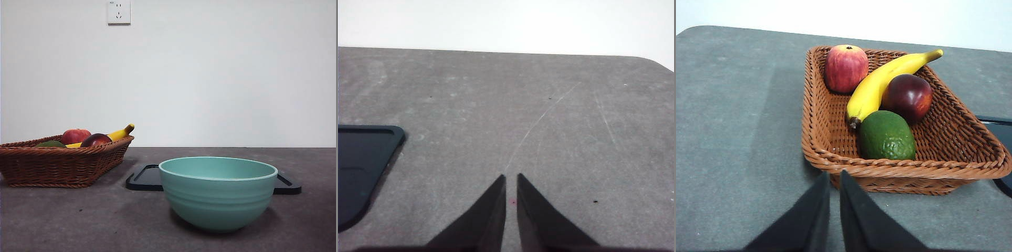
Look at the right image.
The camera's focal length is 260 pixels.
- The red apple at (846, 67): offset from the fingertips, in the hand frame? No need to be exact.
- 1 inch to the right, 0 inches up and 11 inches forward.
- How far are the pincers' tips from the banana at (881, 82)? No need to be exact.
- I estimate 11 inches.
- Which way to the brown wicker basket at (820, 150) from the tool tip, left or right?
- Should be left.
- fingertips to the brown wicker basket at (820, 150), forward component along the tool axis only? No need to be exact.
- I'd say 3 inches.
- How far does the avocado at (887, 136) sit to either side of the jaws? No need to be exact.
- 2 inches to the right to line up with the avocado at (887, 136).
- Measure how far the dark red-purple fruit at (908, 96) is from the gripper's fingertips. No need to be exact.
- The fingertips are 9 inches from the dark red-purple fruit at (908, 96).
